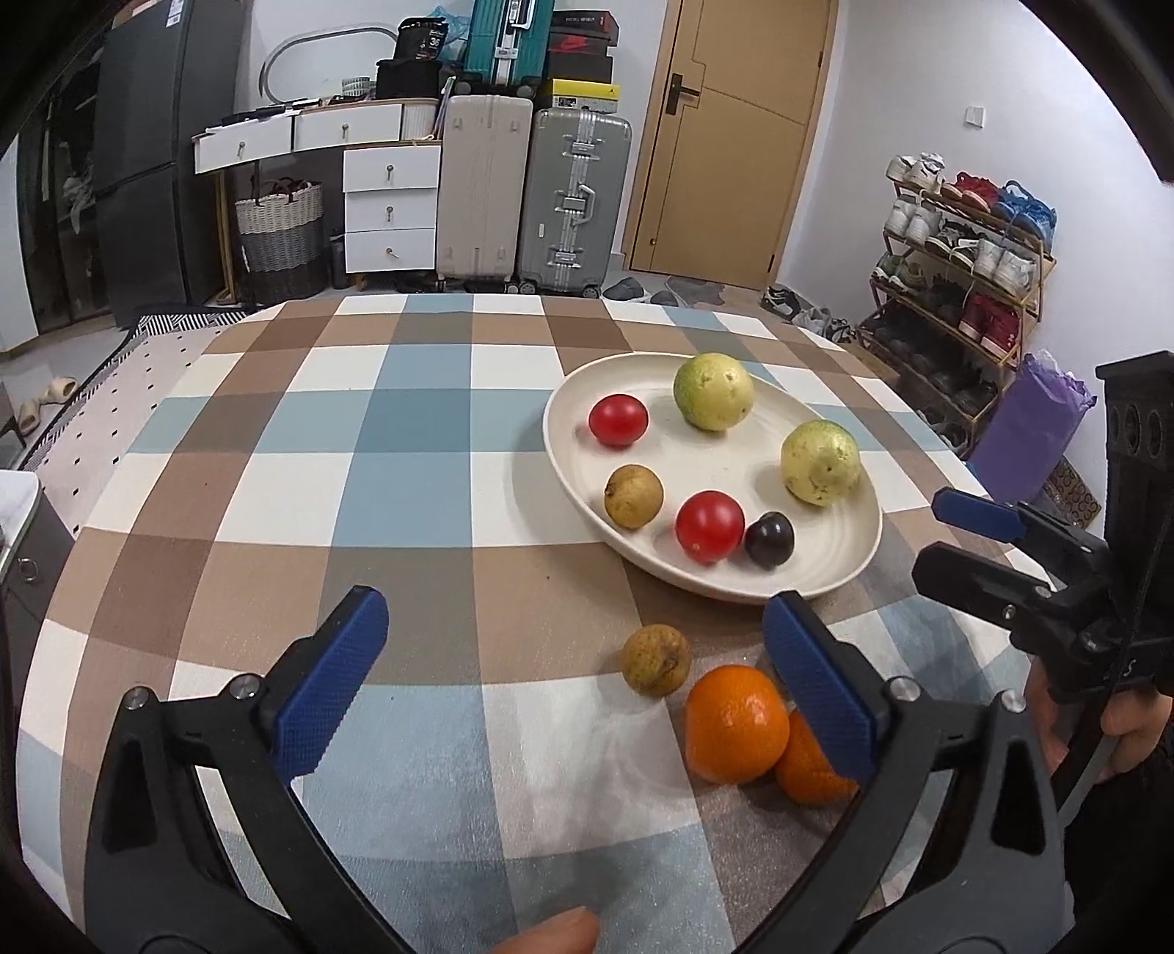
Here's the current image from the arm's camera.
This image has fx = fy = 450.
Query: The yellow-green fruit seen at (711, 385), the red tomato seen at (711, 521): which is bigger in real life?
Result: The yellow-green fruit
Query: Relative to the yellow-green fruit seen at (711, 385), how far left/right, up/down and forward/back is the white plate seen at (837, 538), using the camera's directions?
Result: 3 inches right, 4 inches down, 2 inches back
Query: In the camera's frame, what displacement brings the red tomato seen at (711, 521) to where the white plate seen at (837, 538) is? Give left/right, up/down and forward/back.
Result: 4 inches right, 1 inch down, 1 inch forward
